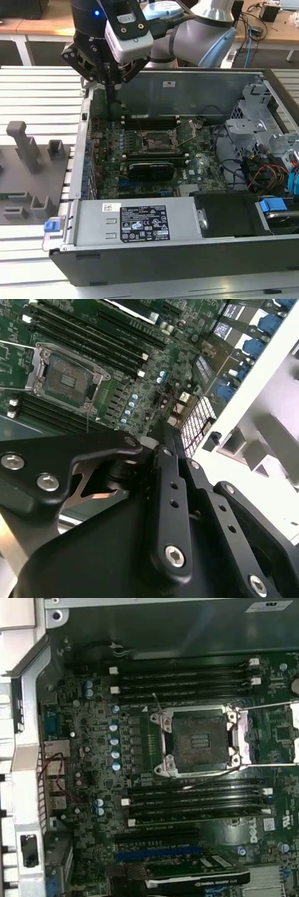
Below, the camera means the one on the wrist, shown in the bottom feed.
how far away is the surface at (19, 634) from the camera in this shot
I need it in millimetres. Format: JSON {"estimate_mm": 203}
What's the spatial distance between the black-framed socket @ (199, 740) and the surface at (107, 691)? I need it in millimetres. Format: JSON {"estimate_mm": 111}
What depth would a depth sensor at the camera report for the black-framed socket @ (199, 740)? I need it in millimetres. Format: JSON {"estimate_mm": 368}
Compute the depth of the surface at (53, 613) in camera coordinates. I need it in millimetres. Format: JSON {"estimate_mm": 207}
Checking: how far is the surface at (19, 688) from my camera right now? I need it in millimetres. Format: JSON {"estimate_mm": 214}
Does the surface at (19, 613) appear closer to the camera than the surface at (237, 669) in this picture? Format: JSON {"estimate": true}
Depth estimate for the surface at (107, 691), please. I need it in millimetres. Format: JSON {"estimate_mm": 356}
